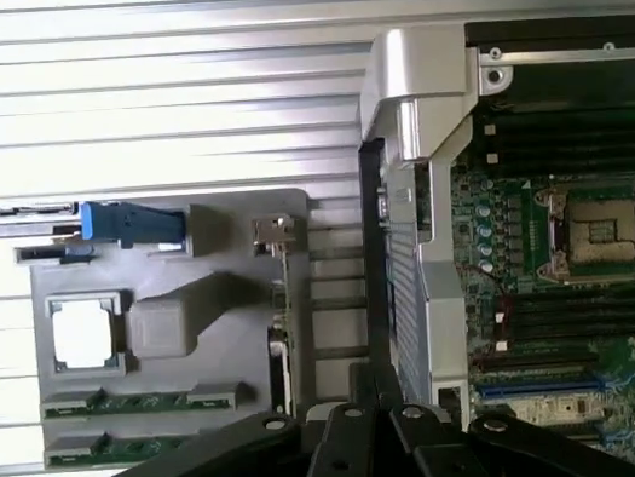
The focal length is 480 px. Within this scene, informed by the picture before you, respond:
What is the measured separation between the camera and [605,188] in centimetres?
35.1

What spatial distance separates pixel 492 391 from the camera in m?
0.356

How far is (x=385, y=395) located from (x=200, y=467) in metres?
0.056

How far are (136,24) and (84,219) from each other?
230mm

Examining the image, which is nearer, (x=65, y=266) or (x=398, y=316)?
(x=398, y=316)

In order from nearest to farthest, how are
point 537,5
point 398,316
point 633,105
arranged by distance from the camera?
point 398,316
point 633,105
point 537,5

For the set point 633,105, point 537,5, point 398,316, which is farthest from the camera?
point 537,5

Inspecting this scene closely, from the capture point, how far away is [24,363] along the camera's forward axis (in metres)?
0.383

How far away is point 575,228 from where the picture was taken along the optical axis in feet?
1.153

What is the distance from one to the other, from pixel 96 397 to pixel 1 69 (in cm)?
26.6

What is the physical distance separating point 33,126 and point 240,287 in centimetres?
20.6

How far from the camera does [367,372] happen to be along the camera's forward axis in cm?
14.5

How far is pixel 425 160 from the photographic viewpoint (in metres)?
0.217

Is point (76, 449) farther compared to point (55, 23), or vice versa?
point (55, 23)

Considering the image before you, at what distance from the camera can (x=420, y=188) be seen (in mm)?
222

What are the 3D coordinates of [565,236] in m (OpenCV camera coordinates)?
(0.188, -0.001, 0.352)

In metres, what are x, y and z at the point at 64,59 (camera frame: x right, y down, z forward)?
(-0.197, -0.139, 0.377)

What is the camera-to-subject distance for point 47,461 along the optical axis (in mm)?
352

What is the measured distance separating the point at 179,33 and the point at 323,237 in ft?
0.638

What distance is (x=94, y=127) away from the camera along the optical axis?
37.6 cm

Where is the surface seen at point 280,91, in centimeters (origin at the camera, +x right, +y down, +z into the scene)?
(-2.9, -11.4, 37.3)

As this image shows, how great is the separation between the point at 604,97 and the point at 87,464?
454 mm
